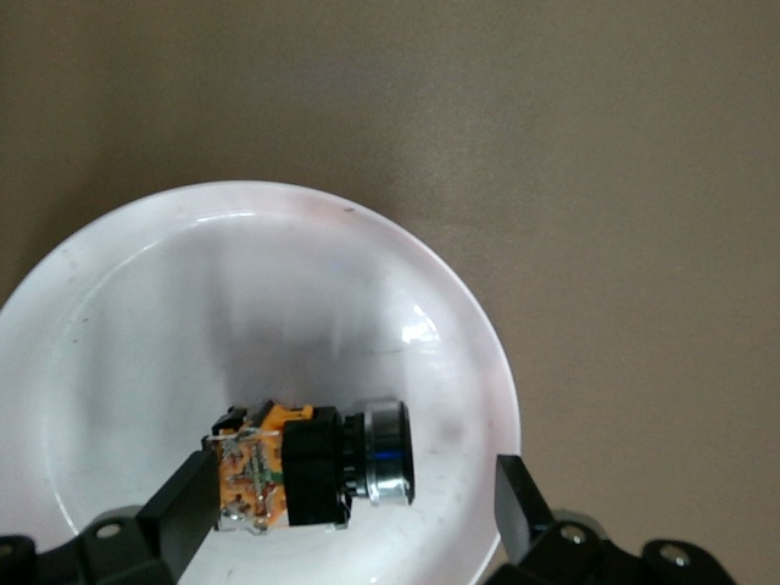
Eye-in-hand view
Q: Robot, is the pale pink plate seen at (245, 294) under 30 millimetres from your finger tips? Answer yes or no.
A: no
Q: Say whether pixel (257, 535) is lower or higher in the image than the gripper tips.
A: In the image, pixel (257, 535) appears lower than the gripper tips.
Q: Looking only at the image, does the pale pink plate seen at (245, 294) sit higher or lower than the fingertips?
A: The pale pink plate seen at (245, 294) is higher in the image.
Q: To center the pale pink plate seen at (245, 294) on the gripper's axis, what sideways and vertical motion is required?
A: Go 42 millimetres to the left and 59 millimetres up.
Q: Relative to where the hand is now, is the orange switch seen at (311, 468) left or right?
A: Left for the orange switch seen at (311, 468).
